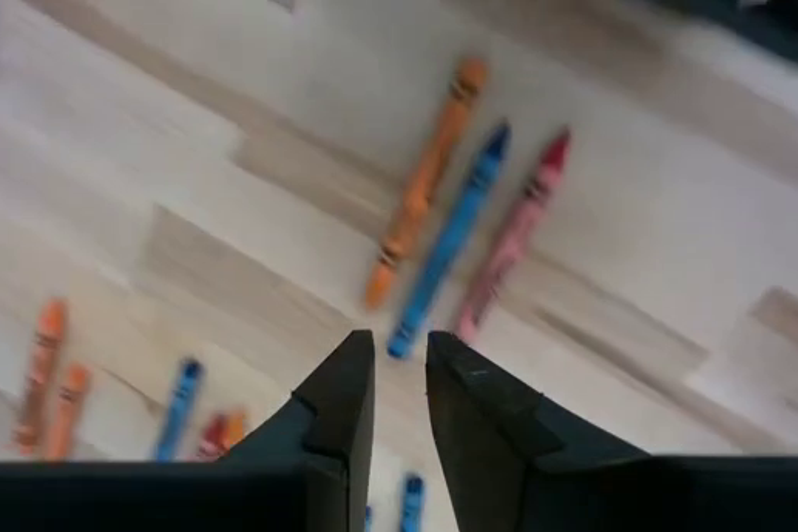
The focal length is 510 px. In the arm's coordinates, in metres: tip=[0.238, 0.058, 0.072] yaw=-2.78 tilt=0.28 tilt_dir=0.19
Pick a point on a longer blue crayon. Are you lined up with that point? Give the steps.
Longer blue crayon: at (483, 175)
Where the gripper would land: (451, 262)
Error right in the image ~ 0.009 m
Error up in the image ~ 0.031 m
Image right, in the arm's axes = (cos(yaw), sin(yaw)) = (cos(-2.78), sin(-2.78)) = (-0.935, -0.354)
Image up, in the arm's axes = (-sin(yaw), cos(yaw)) = (0.354, -0.935)
Move = error right * image right + error up * image up = 0.009 * (-0.935, -0.354) + 0.031 * (0.354, -0.935) = (0.003, -0.032) m
Goal = tip + move = (0.238, 0.058) + (0.003, -0.032) = (0.241, 0.026) m
Length of the move = sqrt(0.003**2 + (-0.032)**2) = 0.032 m
Lined up (within 0.02 m)? 0.032 >= 0.02, so no
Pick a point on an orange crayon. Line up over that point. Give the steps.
Orange crayon: at (470, 76)
Where the gripper would land: (451, 262)
Error right in the image ~ 0.002 m
Error up in the image ~ 0.062 m
Image right, in the arm's axes = (cos(yaw), sin(yaw)) = (cos(-2.78), sin(-2.78)) = (-0.935, -0.354)
Image up, in the arm's axes = (-sin(yaw), cos(yaw)) = (0.354, -0.935)
Move = error right * image right + error up * image up = 0.002 * (-0.935, -0.354) + 0.062 * (0.354, -0.935) = (0.020, -0.059) m
Goal = tip + move = (0.238, 0.058) + (0.020, -0.059) = (0.258, -0.001) m
Length of the move = sqrt(0.020**2 + (-0.059)**2) = 0.062 m
Lined up before moving (within 0.02 m)? 0.062 >= 0.02, so no
